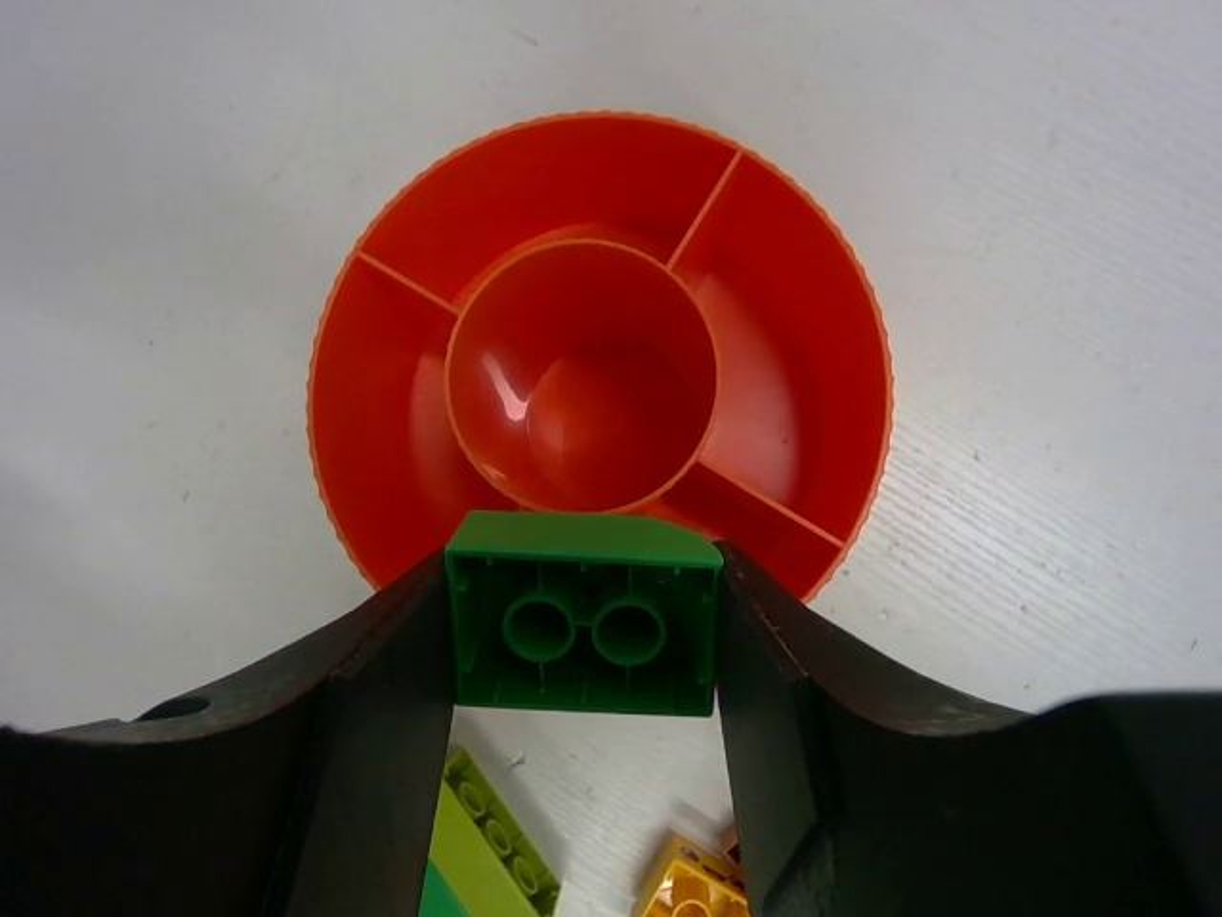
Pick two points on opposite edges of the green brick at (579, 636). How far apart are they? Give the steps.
Real size: about 3.6 cm
Opposite edges: (576, 710), (585, 514)
Size in pixels = sqrt((585 - 576)^2 + (710 - 514)^2) = 196 px
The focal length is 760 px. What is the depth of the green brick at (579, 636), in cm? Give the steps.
Depth = focal length * real size / size in pixels = 760 * 3.6 / 196 = 14.0 cm
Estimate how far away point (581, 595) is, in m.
0.132
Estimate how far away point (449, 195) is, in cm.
21.0
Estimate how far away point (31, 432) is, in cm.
30.1
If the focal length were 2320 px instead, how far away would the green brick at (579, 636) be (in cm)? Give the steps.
Depth = focal length * real size / size in pixels = 2320 * 3.6 / 196 = 42.6 cm
